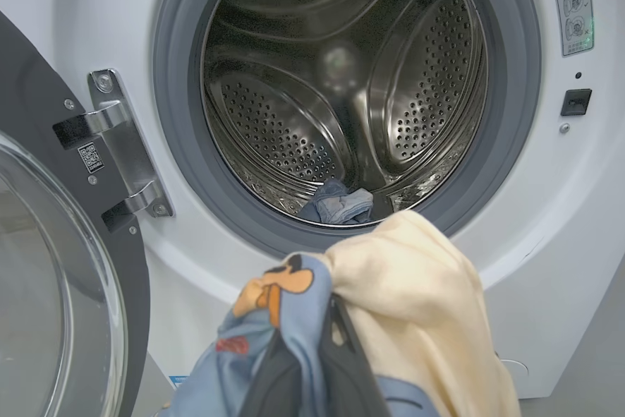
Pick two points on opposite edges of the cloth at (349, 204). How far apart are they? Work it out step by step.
Actual size ≈ 8.9 cm
Edge pixels: (310, 198), (371, 208)
Size in pixels = √((371 - 310)² + (208 - 198)²) = 62 px
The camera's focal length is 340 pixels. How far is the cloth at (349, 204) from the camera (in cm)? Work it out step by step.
Distance from the camera = focal length × actual size / size in pixels = 340 × 8.9 / 62 = 48.8 cm
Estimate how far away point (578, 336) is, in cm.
41.9
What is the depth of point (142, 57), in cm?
25.7
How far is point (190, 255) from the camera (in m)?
0.37
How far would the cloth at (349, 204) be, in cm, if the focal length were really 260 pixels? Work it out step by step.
Distance from the camera = focal length × actual size / size in pixels = 260 × 8.9 / 62 = 37.3 cm
